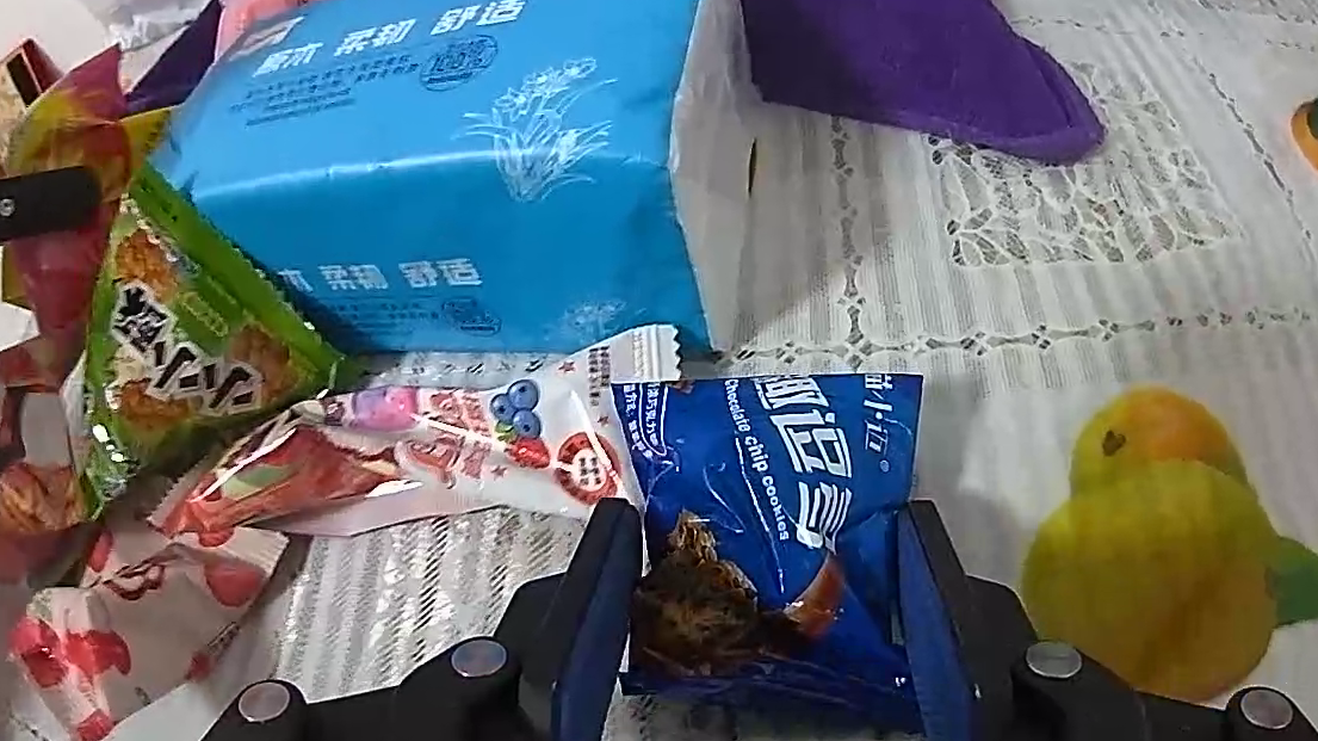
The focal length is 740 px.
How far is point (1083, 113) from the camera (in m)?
0.18
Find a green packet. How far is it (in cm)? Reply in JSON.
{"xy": [198, 345], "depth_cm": 12.9}
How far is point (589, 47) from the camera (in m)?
0.12
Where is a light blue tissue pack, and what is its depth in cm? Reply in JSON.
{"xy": [502, 152], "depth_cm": 11.5}
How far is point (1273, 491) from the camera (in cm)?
12.0
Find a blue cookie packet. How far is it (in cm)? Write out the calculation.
Location: (774, 486)
Opposite edges: (648, 551), (894, 552)
Size in pixels = sqrt((894 - 648)**2 + (552 - 551)**2) = 246 px
Real size ~ 3.8 cm
Distance = focal length * real size / size in pixels = 740 * 3.8 / 246 = 11.4 cm
